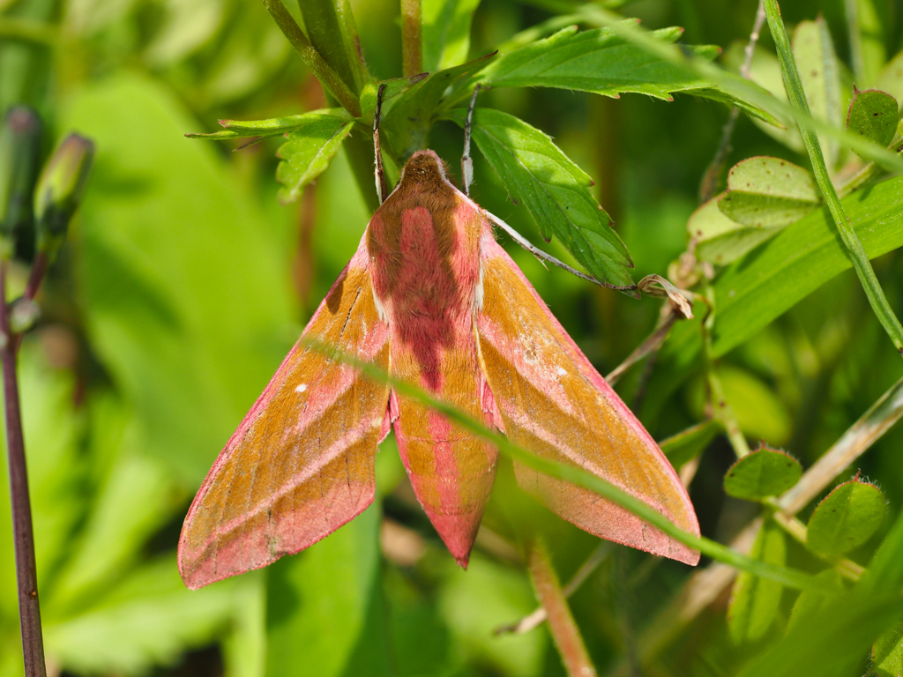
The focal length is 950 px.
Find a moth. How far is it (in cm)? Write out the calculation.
Location: (446, 351)
Opposite edges: (204, 481), (584, 354)
Apparent span = √((584 − 204)² + (481 − 354)²) = 401 px
Physical span ≈ 2.9 cm
Depth = focal length × physical span ÷ apparent span = 950 × 2.9 ÷ 401 = 6.9 cm
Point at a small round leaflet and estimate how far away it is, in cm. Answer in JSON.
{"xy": [762, 475], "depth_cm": 6.8}
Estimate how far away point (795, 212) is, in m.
0.071
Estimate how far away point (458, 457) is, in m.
0.069
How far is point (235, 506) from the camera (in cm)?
6.9
